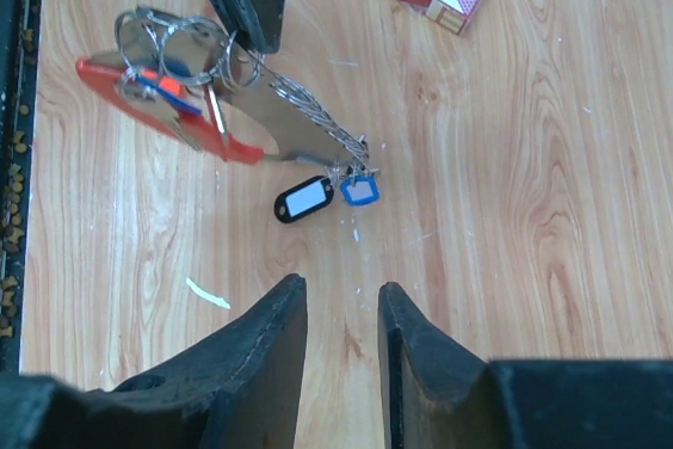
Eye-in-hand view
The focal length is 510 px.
If the blue tag at (360,191) were nudged slightly to the left from the camera's view, would the blue tag at (360,191) and the white scrap at (212,299) end up closer together or further apart? Answer: closer together
Were this image turned on its side clockwise, would the white scrap at (212,299) be shown below or above the blue tag at (360,191)? Answer: above
